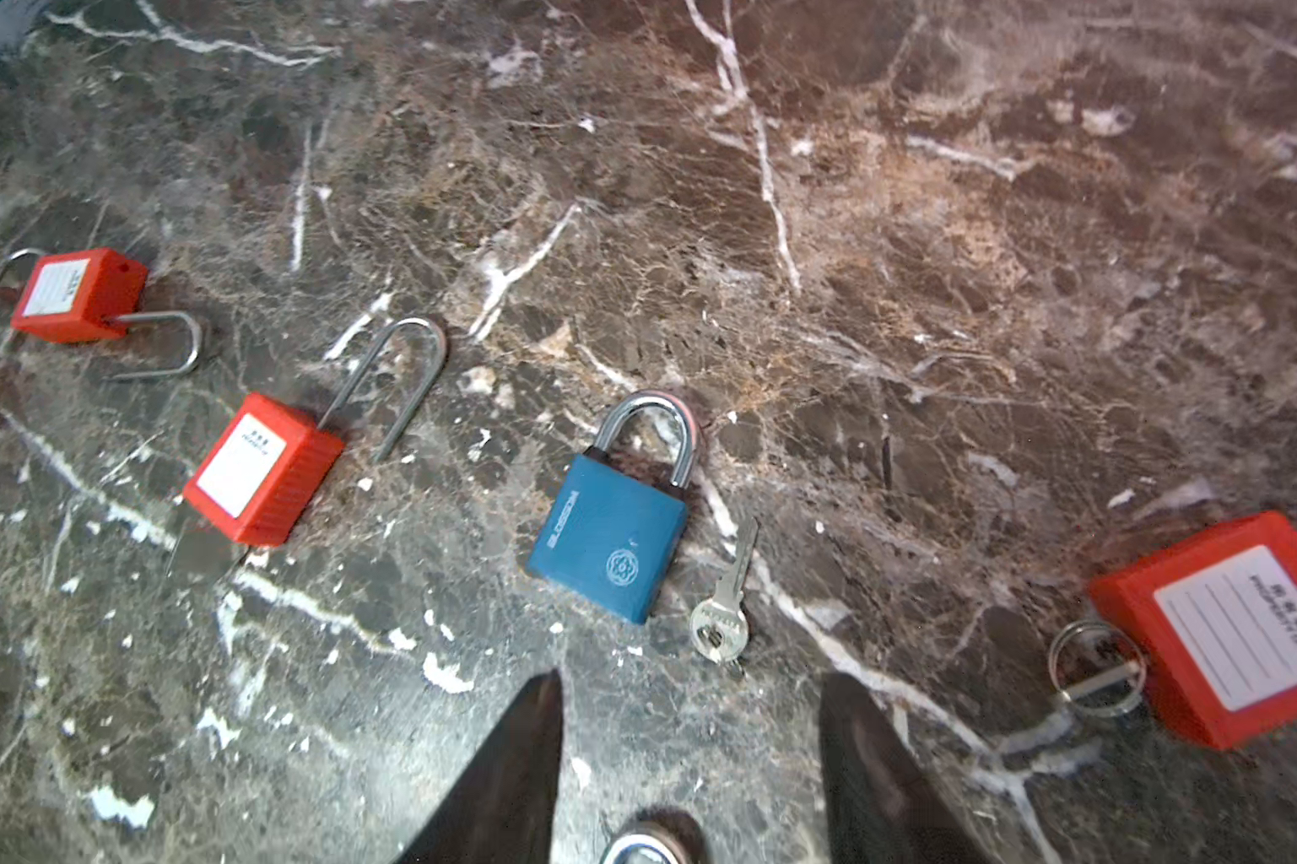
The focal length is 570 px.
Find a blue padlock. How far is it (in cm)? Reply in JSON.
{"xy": [616, 521], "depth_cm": 18.7}
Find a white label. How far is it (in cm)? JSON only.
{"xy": [1245, 623], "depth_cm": 14.0}
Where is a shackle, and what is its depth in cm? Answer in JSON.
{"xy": [650, 397], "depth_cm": 20.5}
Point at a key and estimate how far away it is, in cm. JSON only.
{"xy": [717, 616], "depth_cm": 18.5}
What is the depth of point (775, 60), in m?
0.254
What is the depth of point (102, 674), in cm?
23.0
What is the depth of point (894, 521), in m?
0.184
